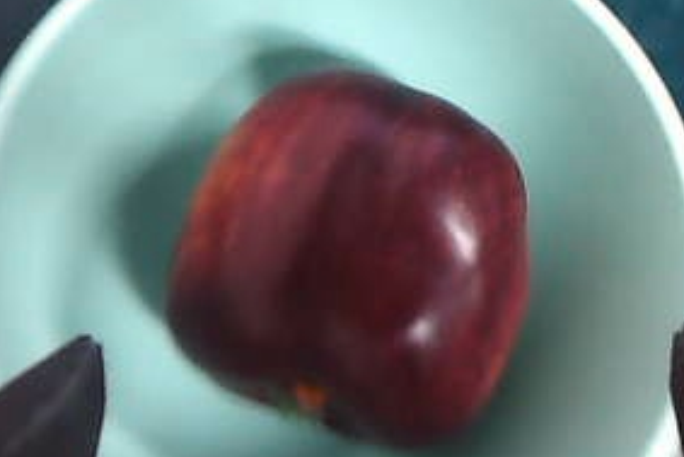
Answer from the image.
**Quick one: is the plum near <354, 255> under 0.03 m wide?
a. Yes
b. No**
b

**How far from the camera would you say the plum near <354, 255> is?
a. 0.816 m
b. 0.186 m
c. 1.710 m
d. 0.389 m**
b

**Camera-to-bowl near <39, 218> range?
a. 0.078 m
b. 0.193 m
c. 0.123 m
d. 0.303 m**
b

